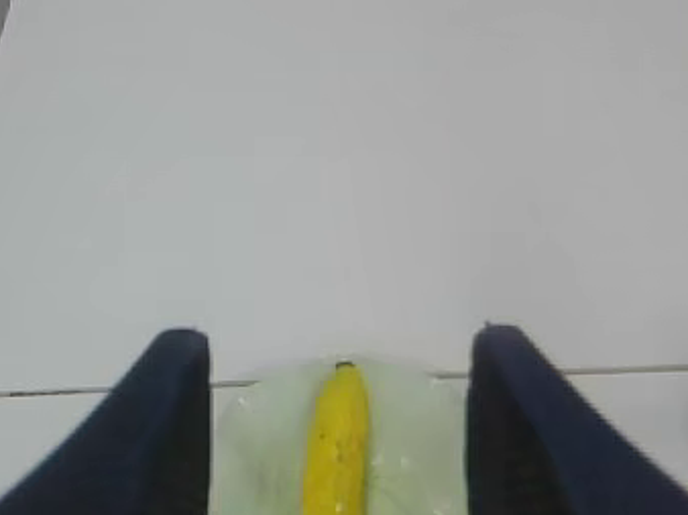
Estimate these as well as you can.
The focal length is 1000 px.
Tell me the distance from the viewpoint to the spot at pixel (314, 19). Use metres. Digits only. 1.006
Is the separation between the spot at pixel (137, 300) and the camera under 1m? Yes.
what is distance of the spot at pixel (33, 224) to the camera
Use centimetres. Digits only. 83.5
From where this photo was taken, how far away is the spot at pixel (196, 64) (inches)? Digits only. 37.8
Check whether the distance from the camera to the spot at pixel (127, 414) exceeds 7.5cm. Yes.
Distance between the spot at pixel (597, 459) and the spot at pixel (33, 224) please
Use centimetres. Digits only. 79.7
